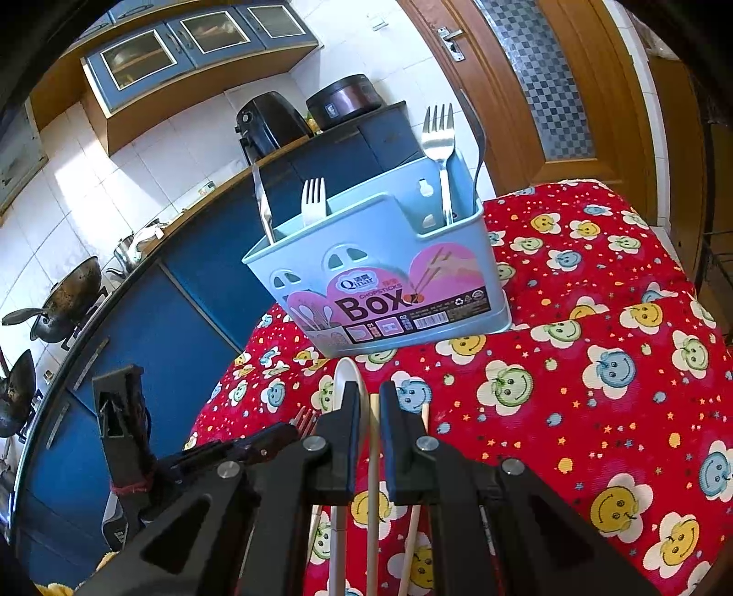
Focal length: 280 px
- farther object (the spot at x=456, y=290 | the spot at x=299, y=168): the spot at x=299, y=168
- deeper object, the spot at x=209, y=299 vs the spot at x=302, y=107: the spot at x=302, y=107
- Euclidean the spot at x=533, y=210–the spot at x=395, y=131: 103.8 centimeters
- depth to the spot at x=434, y=454: 7.6 centimeters
- the spot at x=395, y=131 camera depth: 105.5 centimeters
- the spot at x=533, y=210 distance from viewpoint: 29.3 centimeters
- the spot at x=209, y=299 to the spot at x=299, y=168 straight line: 46.3 centimeters
